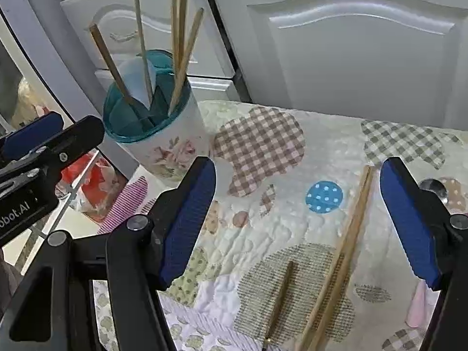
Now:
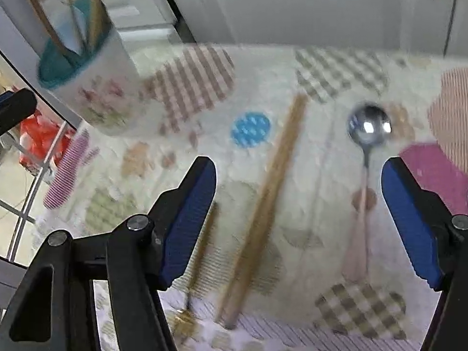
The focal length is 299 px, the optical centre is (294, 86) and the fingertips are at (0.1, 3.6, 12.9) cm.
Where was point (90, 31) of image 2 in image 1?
[171, 92]
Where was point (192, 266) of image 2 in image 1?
[269, 318]
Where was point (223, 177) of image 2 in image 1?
[299, 239]
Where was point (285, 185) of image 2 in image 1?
[358, 249]
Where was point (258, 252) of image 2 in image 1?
[333, 306]
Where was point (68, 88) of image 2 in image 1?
[142, 145]
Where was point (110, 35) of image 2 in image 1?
[189, 96]
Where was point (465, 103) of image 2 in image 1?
out of view
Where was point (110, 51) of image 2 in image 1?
[188, 112]
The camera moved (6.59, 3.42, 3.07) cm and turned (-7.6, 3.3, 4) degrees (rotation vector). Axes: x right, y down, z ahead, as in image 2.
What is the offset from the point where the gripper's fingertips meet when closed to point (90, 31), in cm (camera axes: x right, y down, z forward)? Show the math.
In image 1: (171, 92)
Lens distortion: too large to triangulate
Estimated depth ≈ 25.0 cm
Right of the camera ≈ -20.8 cm
Down from the camera ≈ -5.6 cm
Offset = (right, down, depth) - fingertips = (-20.8, -5.6, 25.0) - (0.1, 3.6, 12.9) = (-20.9, -9.2, 12.1) cm
Between the fingers? no
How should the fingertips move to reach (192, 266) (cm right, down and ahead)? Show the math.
In image 1: (269, 318)
Lens distortion: too large to triangulate
Estimated depth ≈ 21.6 cm
Right of the camera ≈ -8.9 cm
Down from the camera ≈ 15.8 cm
Offset = (right, down, depth) - fingertips = (-8.9, 15.8, 21.6) - (0.1, 3.6, 12.9) = (-9.0, 12.2, 8.7) cm
Between the fingers? no
